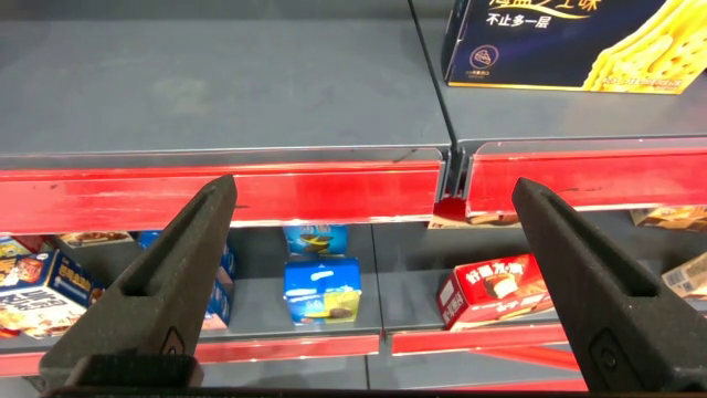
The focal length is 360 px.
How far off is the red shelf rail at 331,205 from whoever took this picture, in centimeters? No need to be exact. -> I'd estimate 22 centimetres.
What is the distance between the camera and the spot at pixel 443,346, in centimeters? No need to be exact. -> Close to 58 centimetres.
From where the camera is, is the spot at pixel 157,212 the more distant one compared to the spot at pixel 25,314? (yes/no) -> No.
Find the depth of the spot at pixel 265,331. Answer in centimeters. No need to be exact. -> Around 55 centimetres.
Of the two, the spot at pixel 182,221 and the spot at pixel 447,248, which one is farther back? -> The spot at pixel 447,248 is the more distant one.
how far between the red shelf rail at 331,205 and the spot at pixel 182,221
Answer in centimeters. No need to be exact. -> 13 centimetres or so.
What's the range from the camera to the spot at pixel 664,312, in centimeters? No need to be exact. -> Looks like 7 centimetres.
